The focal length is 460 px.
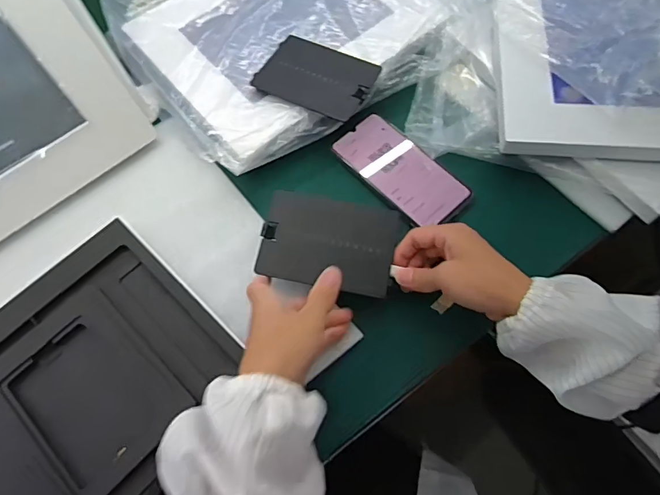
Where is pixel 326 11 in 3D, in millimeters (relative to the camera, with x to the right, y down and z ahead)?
(-4, -275, 530)

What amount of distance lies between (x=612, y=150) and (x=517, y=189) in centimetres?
9.7

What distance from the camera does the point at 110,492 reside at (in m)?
0.35

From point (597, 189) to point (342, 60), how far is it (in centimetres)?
29.2

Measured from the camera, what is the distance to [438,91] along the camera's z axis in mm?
505

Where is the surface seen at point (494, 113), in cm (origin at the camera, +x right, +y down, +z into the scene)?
(17.1, -13.9, 47.2)

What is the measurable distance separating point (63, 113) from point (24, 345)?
0.22m

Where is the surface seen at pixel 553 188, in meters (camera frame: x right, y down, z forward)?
(0.230, -0.060, 0.467)

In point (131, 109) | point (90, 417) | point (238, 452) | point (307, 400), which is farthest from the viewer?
point (131, 109)

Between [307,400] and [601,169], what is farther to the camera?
[601,169]

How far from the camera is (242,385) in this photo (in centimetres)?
28.0

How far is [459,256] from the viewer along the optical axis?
0.37 metres

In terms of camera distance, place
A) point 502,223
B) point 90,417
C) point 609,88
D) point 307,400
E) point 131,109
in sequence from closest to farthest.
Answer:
point 307,400 < point 90,417 < point 609,88 < point 131,109 < point 502,223

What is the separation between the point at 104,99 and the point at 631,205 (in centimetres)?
52.2

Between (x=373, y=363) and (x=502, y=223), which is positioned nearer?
(x=373, y=363)

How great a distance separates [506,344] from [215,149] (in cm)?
32.2

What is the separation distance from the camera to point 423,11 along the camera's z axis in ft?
1.67

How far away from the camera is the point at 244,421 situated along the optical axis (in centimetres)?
25.5

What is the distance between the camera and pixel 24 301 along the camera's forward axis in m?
0.41

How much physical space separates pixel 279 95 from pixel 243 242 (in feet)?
0.53

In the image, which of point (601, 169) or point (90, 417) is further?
point (601, 169)

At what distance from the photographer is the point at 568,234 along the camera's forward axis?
0.46 meters

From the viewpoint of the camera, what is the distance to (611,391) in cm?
32.5
